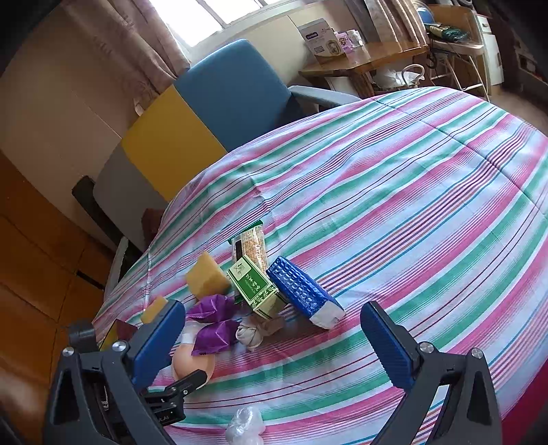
Input: Range to the spot at column 344, row 395? Use a full sentence.
Output: The camera sees the spot at column 344, row 395 at a depth of 0.142 m.
Input: what's the real distance the spot at column 344, row 399 to the spot at column 121, row 329
Use a full sentence.
Output: In the real scene, the spot at column 344, row 399 and the spot at column 121, row 329 are separated by 0.423 m, point to point.
Input: Length of the straight line joining the spot at column 116, row 104 and the spot at column 344, row 395? Use a full sentence.
Output: The spot at column 116, row 104 and the spot at column 344, row 395 are 1.420 m apart.
Input: how far is it the spot at column 435, row 179 to the spot at column 126, row 308
Use a full sentence.
Output: The segment joining the spot at column 435, row 179 and the spot at column 126, row 308 has a length of 0.703 m.
Input: Along the viewing direction, how far away is the spot at column 121, row 329? Use a full sentence.
Output: The distance from the camera to the spot at column 121, row 329 is 0.326 m.
Input: From the camera, how far is the spot at column 116, row 104? Use a full sentence.
Output: The camera sees the spot at column 116, row 104 at a depth of 0.746 m.
Input: How far does the spot at column 151, row 361 lie from the point of view of this shot? Use a full sentence.
Output: The depth of the spot at column 151, row 361 is 0.068 m.
